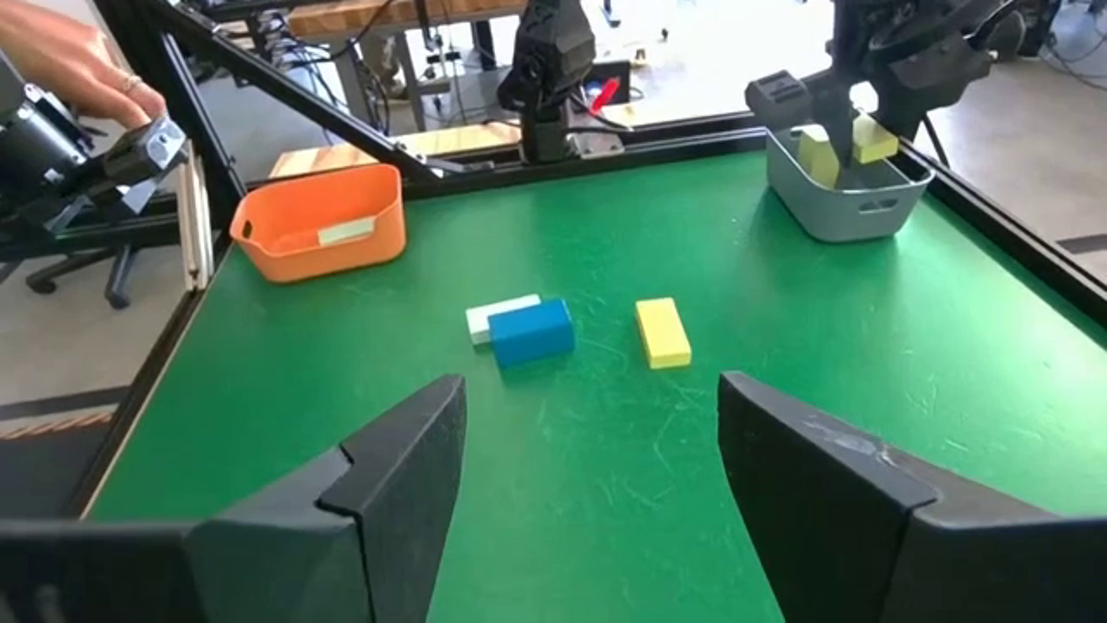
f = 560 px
To grasp the blue block near 531,329, the gripper must open about 1.5 in.
The real-world length of the blue block near 531,329 comes to approximately 2.3 in.
Relative to the camera, the blue block near 531,329 sits at a depth of 16.1 in.
